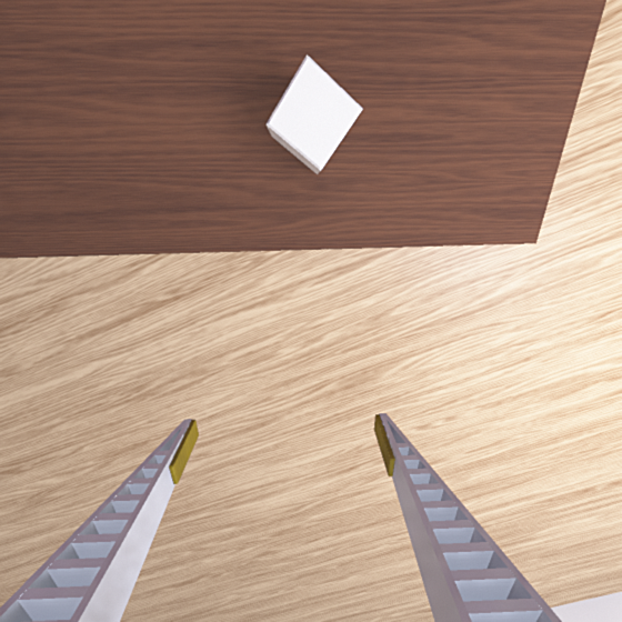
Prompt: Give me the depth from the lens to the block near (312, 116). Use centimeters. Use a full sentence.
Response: In this image, the depth of the block near (312, 116) is roughly 16.6 centimeters.

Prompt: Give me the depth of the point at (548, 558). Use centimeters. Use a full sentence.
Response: In this image, the depth of the point at (548, 558) is roughly 43.7 centimeters.

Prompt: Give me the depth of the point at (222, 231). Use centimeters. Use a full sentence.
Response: In this image, the depth of the point at (222, 231) is roughly 22.9 centimeters.

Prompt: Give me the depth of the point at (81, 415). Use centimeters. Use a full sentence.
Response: In this image, the depth of the point at (81, 415) is roughly 29.8 centimeters.

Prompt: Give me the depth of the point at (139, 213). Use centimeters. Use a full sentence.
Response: In this image, the depth of the point at (139, 213) is roughly 22.2 centimeters.

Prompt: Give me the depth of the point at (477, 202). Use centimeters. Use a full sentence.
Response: In this image, the depth of the point at (477, 202) is roughly 22.7 centimeters.

